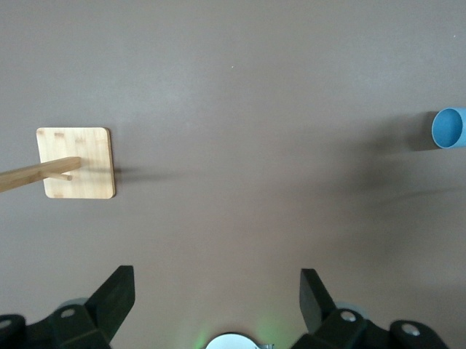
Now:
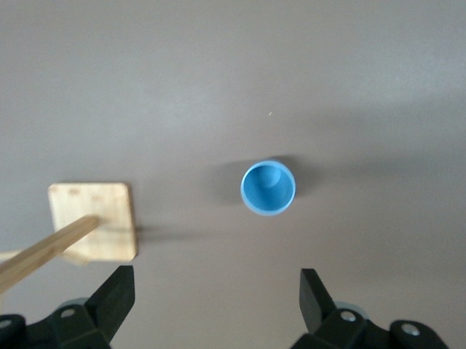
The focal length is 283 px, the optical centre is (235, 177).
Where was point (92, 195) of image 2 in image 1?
[75, 138]
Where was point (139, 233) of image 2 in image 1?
[117, 174]
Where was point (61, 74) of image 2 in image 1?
[49, 27]
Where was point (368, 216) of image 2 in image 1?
[316, 159]
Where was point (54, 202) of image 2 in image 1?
[41, 143]
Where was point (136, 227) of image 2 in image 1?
[115, 168]
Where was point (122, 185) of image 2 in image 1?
[103, 129]
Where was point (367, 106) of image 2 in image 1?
[314, 62]
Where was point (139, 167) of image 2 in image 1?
[118, 113]
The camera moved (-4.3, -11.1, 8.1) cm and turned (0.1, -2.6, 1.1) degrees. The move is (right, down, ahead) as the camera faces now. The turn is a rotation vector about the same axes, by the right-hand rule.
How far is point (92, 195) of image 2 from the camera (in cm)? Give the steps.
Same point in image 1: (75, 138)
Lens distortion: small
Without the rotation = (75, 138) rotated by (-0.1, 2.6, -1.1) degrees = (91, 142)
Shift in y = 142 - 195 = -53 px
Pixels from centre = 142 - 177 = -35 px
Depth = (focal length * move down - pixels from centre * move ahead) / shift = (283 * (-11.1) - (-35) * 8.1) / (-53) = (-3141.3 - (-283.5)) / (-53) = -2857.8 / (-53) = 53.9 cm
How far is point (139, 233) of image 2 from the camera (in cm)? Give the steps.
Same point in image 1: (117, 174)
Lens distortion: small
Without the rotation = (117, 174) rotated by (-0.1, 2.6, -1.1) degrees = (132, 177)
Shift in y = 177 - 233 = -56 px
Pixels from centre = 177 - 177 = 0 px
Depth = (focal length * move down - pixels from centre * move ahead) / shift = (283 * (-11.1) - 0 * 8.1) / (-56) = (-3141.3 - 0) / (-56) = -3141.3 / (-56) = 56.1 cm
